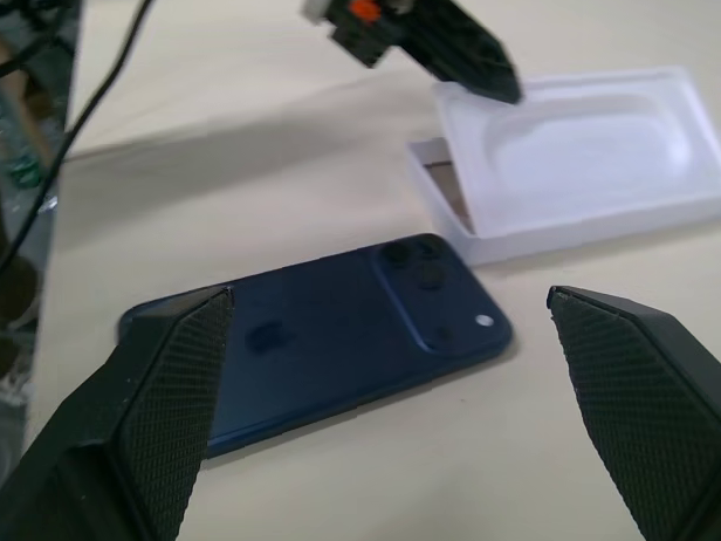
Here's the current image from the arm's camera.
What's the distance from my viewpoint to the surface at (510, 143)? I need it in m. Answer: Roughly 0.25 m.
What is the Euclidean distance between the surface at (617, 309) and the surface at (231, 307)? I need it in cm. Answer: They're about 8 cm apart.
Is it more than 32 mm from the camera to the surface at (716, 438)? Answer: Yes.
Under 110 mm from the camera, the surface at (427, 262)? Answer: No.
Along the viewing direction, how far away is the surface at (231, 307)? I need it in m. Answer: That's 0.10 m.
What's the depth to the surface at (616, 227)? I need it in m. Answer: Close to 0.23 m.
